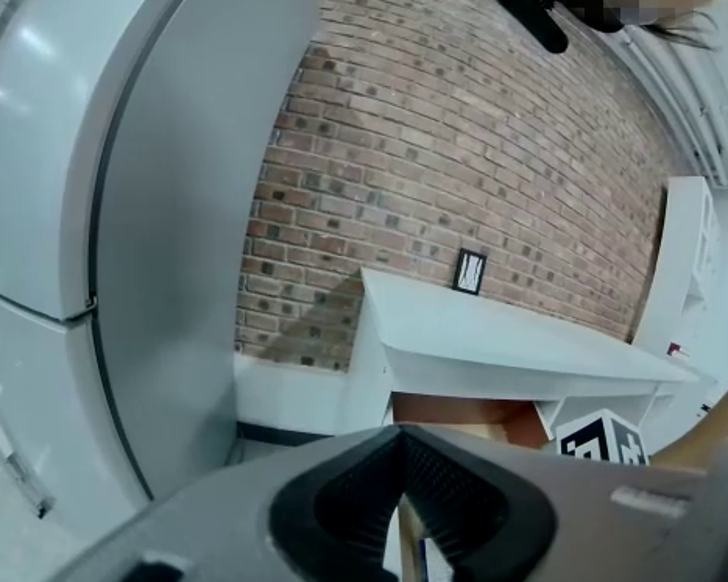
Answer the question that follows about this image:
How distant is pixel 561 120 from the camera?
0.705m

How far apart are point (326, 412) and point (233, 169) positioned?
0.852 m

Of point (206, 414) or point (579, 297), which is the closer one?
point (206, 414)

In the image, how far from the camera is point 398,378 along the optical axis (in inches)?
10.01

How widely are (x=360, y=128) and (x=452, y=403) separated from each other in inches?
31.74

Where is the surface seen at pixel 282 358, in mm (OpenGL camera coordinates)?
(-294, -235, -815)

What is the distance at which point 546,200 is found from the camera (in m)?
0.774

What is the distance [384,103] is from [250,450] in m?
1.365

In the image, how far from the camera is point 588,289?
0.875 meters

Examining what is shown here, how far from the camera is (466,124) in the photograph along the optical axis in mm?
702

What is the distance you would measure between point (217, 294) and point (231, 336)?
0.201 metres

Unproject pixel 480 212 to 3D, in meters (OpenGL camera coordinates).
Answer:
(0.413, 0.289, -0.770)

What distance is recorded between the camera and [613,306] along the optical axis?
3.005 feet

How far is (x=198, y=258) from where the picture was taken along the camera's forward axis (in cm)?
45.2

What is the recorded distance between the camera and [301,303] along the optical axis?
0.785 m

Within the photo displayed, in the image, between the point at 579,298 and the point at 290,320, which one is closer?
the point at 290,320

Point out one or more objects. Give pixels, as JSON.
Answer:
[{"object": "white table", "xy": [515, 345]}]

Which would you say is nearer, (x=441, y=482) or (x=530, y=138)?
(x=441, y=482)
